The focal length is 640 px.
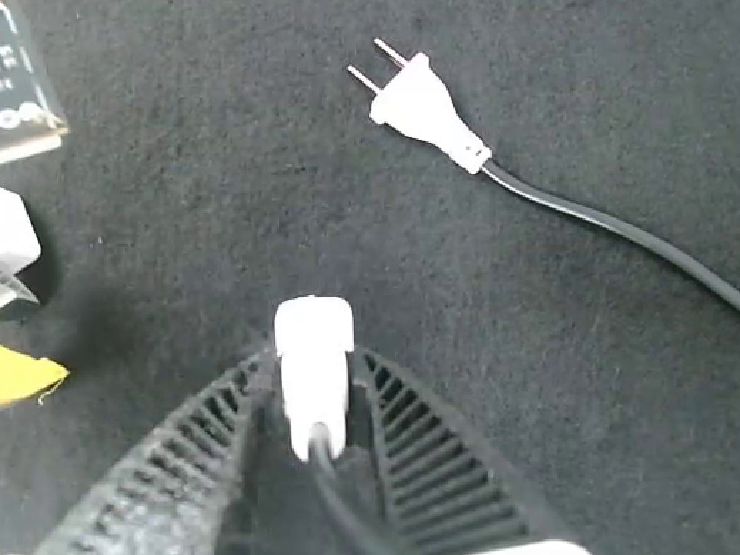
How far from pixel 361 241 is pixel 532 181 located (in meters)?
0.06

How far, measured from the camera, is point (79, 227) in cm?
23.2

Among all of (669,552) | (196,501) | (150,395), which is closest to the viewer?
(196,501)

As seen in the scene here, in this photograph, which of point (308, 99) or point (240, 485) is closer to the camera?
point (240, 485)

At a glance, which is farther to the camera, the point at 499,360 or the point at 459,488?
the point at 499,360

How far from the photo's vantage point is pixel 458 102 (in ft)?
0.69

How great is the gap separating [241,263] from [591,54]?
0.429 ft

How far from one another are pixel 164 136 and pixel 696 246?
0.585 ft

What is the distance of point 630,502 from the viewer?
183mm

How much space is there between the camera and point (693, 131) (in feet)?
0.64

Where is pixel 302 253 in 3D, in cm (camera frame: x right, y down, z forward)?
(-2.2, -0.8, 21.4)

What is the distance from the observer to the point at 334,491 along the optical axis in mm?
96

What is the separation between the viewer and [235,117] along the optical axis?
226mm

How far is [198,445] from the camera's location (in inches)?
3.99

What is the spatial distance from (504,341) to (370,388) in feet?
0.29

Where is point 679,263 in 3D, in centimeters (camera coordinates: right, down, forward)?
(9.0, -0.4, 18.8)

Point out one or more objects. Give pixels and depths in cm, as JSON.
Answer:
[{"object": "white plug", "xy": [311, 353], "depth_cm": 12.6}, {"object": "loose two-prong plug", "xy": [422, 102], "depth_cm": 20.7}]

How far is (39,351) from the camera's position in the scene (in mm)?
229
